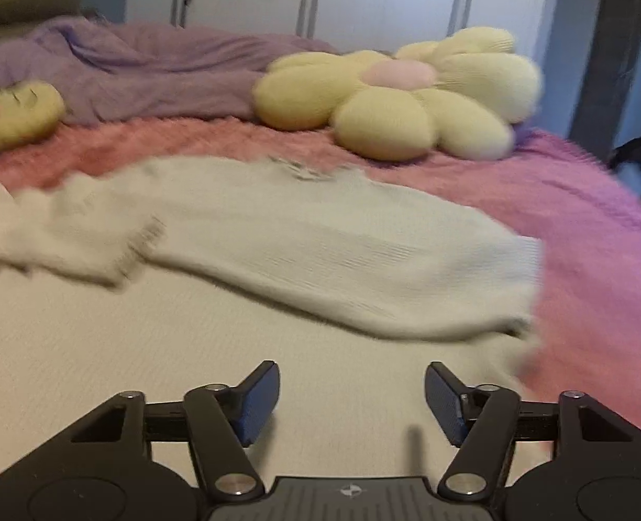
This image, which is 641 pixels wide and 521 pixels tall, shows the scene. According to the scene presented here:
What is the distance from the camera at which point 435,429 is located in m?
0.164

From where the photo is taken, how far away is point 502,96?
0.588 meters

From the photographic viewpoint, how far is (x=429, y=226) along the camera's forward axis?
33.2 centimetres

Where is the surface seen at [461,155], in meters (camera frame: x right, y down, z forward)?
(0.215, -0.164, 0.561)

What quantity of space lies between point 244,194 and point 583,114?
362.2 centimetres

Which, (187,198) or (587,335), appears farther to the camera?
(187,198)

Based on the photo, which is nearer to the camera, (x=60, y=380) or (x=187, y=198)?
(x=60, y=380)

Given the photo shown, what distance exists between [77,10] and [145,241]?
193.5cm

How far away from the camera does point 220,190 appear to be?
0.364 metres

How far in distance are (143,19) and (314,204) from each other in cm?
241.7

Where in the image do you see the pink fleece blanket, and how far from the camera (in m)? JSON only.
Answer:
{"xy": [634, 279], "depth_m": 0.310}

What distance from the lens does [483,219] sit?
1.129ft

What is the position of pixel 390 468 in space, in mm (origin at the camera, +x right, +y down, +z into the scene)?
(28, 88, 146)

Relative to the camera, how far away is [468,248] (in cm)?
30.2

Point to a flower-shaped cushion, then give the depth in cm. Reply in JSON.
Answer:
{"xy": [398, 96], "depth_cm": 58.4}

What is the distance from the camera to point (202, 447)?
67 mm

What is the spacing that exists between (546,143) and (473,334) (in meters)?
0.780

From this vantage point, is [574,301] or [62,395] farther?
[574,301]

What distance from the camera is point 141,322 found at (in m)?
0.206
